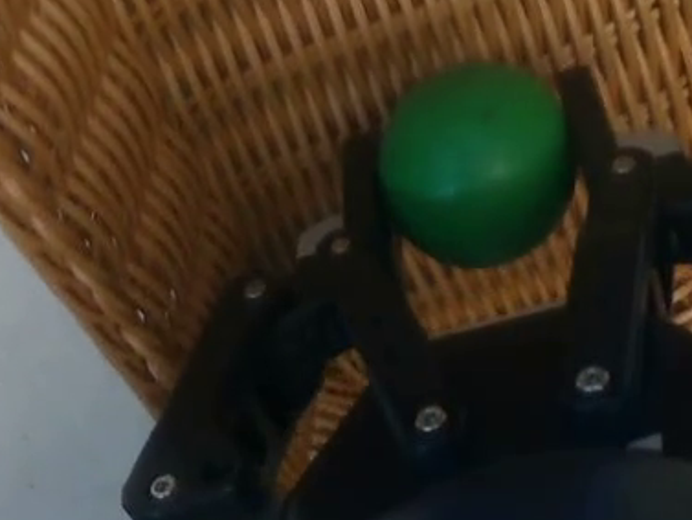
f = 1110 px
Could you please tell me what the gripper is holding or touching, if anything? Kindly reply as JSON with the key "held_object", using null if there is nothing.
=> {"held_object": "green ball"}
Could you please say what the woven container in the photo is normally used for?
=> Storing or carrying things
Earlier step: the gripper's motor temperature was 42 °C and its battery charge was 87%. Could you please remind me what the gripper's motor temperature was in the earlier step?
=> The gripper's motor temperature was 42 °C.
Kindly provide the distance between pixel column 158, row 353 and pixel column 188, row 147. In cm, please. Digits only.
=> 5.6
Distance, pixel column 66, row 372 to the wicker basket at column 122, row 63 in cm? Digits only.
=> 12.6
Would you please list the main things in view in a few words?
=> Gripper, green ball, wicker basket, pale surface
